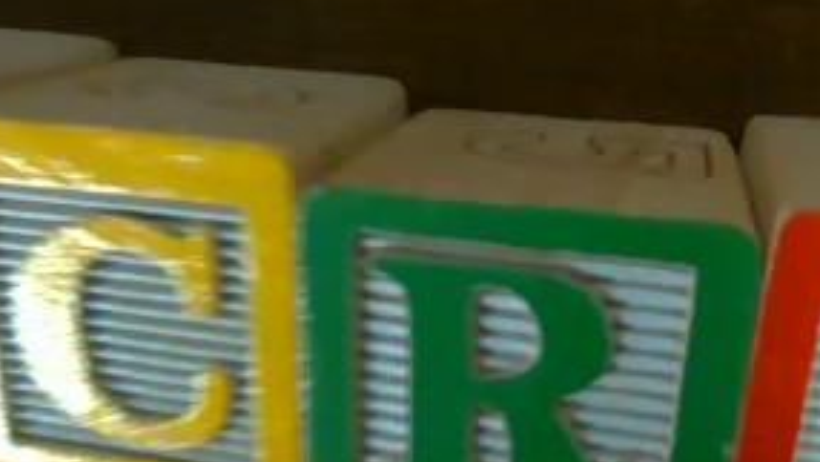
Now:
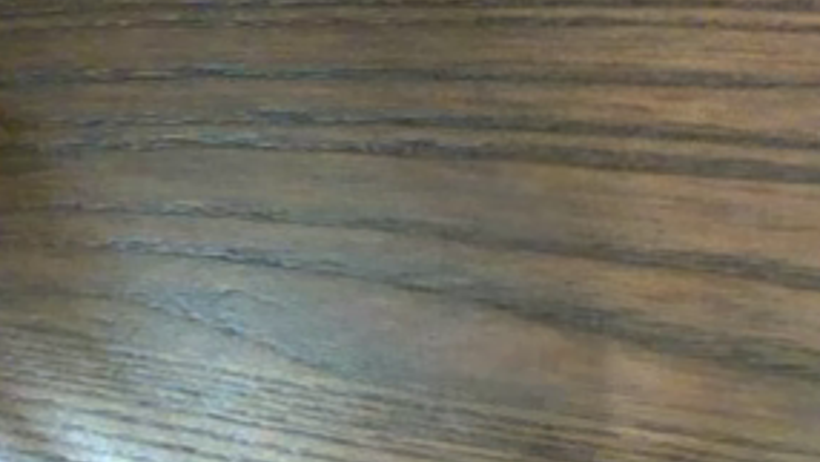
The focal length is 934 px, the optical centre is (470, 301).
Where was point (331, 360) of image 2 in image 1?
out of view
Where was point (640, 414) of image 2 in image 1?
out of view
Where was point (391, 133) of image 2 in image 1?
out of view
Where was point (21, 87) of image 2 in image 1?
out of view
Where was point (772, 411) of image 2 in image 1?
out of view
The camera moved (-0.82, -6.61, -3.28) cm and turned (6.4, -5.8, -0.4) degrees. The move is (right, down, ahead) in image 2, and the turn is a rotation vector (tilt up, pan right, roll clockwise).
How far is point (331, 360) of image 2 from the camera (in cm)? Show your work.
Match in image 1: out of view, so can't triangulate
Depth ≈ 12.0 cm
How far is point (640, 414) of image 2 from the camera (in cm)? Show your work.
Match in image 1: out of view, so can't triangulate
Depth ≈ 10.9 cm
